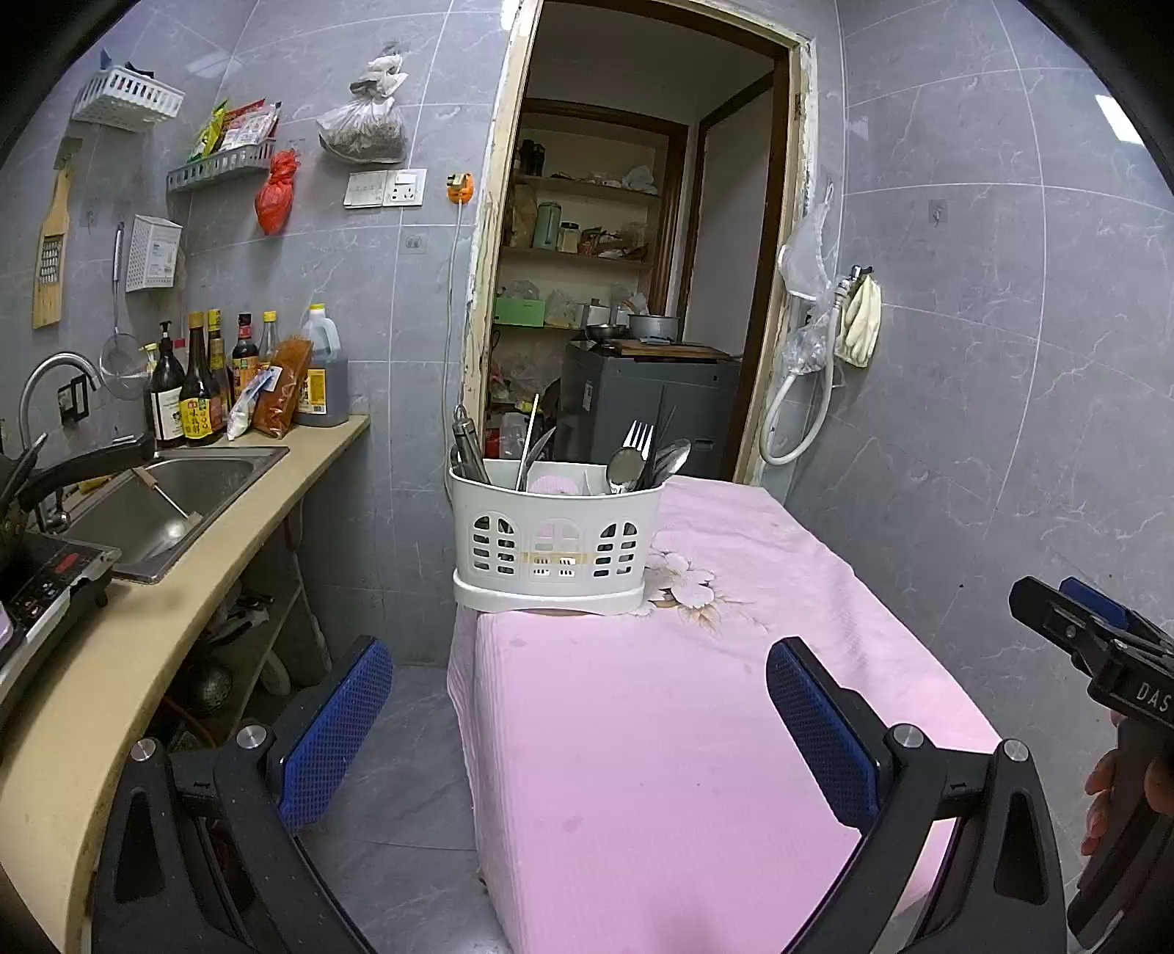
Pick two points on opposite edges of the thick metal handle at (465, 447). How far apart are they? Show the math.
Actual span ≈ 6.0 cm
Edges: (455, 412), (475, 480)
Apparent span = √((475 - 455)² + (480 - 412)²) = 71 px
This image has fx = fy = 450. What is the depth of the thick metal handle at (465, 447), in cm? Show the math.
Distance = focal length · actual span / apparent span = 450 · 6.0 / 71 = 38.0 cm
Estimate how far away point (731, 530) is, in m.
0.61
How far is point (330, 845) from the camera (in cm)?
65.6
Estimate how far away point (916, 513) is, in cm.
69.9
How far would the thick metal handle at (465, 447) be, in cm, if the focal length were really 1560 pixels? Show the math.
Distance = focal length · actual span / apparent span = 1560 · 6.0 / 71 = 131.8 cm
